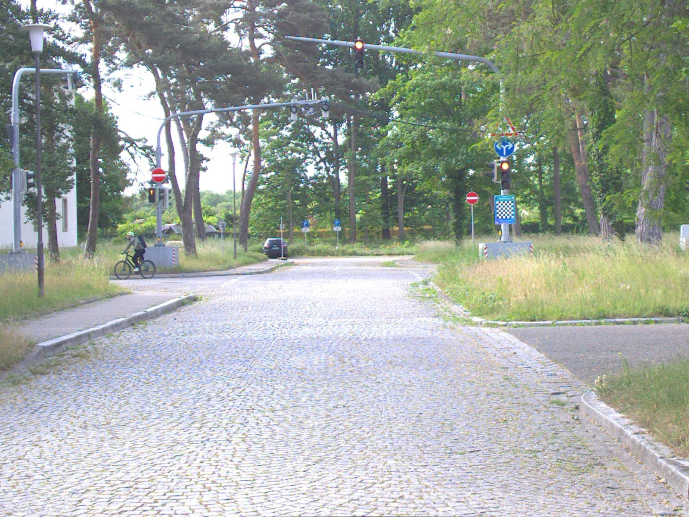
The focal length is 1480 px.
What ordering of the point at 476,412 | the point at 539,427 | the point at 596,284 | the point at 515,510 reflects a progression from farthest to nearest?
1. the point at 596,284
2. the point at 476,412
3. the point at 539,427
4. the point at 515,510

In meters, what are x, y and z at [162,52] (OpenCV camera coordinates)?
(-7.64, -8.59, 61.96)

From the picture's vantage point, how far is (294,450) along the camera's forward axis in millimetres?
10237

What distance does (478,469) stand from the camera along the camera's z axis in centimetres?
938

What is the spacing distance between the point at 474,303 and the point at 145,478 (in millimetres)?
21080

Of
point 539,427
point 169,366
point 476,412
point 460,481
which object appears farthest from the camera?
point 169,366

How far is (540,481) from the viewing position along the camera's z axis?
9.08 metres

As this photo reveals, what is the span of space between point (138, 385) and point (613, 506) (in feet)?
24.2

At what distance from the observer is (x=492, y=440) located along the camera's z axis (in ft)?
35.4

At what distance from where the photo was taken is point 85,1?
197 ft

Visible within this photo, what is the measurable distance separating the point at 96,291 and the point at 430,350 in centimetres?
1514

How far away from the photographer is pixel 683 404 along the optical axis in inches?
431

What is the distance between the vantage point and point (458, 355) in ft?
59.3

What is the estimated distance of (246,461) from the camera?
32.0 ft

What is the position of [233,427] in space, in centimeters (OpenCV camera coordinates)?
(-86, 130, 1146)

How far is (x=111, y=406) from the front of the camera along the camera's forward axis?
13264 millimetres

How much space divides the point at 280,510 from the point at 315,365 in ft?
27.6

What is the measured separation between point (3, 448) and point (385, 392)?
419 centimetres

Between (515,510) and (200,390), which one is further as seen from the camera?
(200,390)

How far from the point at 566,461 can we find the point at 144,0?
173 feet

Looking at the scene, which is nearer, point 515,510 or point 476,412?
point 515,510

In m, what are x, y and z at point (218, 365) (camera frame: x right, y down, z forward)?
(-1.43, 1.21, 16.66)
